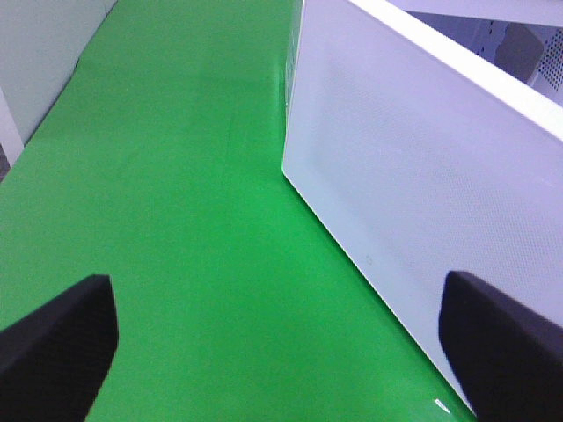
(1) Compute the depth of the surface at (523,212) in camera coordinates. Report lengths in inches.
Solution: 10.8
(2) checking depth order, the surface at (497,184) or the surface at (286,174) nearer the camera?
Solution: surface at (497,184)
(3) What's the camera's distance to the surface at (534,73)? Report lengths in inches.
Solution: 23.9
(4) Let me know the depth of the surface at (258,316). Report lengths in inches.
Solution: 16.5
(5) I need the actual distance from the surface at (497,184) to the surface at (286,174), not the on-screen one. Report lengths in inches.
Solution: 11.8
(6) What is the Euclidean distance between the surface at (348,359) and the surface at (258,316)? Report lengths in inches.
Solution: 3.6
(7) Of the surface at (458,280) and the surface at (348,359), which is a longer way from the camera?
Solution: surface at (348,359)
